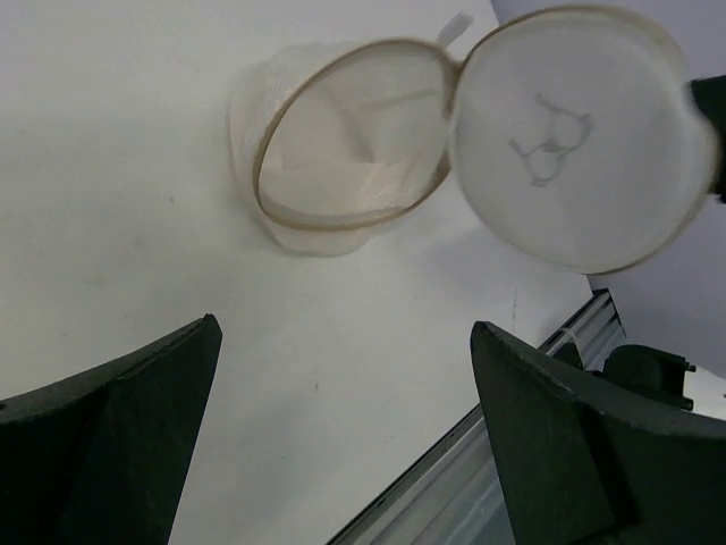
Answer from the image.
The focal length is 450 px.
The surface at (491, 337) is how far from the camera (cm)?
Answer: 12.7
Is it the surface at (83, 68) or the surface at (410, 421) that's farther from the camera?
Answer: surface at (410, 421)
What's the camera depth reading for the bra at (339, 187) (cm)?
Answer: 38.7
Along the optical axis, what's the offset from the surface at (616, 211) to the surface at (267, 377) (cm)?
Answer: 10.1
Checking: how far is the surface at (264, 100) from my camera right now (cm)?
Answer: 38.5
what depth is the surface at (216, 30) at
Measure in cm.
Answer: 36.8
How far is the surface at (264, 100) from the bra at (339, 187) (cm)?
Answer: 10.0
